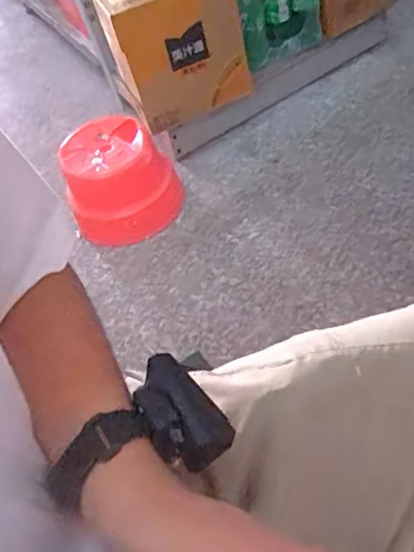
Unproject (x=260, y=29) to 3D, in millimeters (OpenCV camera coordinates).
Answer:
(135, -619, 1291)

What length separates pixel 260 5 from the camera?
1.223m

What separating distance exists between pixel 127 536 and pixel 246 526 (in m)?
0.058

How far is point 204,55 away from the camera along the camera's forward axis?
3.871 ft

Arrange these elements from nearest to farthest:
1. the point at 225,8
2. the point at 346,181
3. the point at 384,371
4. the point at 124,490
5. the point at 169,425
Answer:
the point at 124,490, the point at 169,425, the point at 384,371, the point at 225,8, the point at 346,181

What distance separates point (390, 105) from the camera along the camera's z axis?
4.732 feet

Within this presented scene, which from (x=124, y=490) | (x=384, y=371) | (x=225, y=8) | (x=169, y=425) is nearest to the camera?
(x=124, y=490)

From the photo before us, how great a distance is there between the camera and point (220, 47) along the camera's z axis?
124.7 cm

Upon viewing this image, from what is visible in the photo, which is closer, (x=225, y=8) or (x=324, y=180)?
(x=225, y=8)

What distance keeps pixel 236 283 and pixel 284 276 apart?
0.109 metres

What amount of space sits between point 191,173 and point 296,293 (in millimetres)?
453

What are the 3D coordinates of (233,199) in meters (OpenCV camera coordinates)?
(0.070, -0.198, 1.374)

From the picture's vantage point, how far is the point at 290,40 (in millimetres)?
1332

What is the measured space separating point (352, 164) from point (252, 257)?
383mm

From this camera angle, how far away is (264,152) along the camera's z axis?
4.691 feet

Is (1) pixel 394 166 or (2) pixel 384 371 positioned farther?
(1) pixel 394 166

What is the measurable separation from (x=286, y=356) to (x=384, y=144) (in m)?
1.094

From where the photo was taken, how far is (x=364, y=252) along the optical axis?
121.0cm

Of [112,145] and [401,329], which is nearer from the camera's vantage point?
[401,329]

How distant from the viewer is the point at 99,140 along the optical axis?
123.0 cm

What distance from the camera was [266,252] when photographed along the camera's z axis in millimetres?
1255

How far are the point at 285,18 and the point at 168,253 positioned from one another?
0.664 metres

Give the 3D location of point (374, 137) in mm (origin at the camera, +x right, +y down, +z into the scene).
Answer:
(454, -373, 1399)
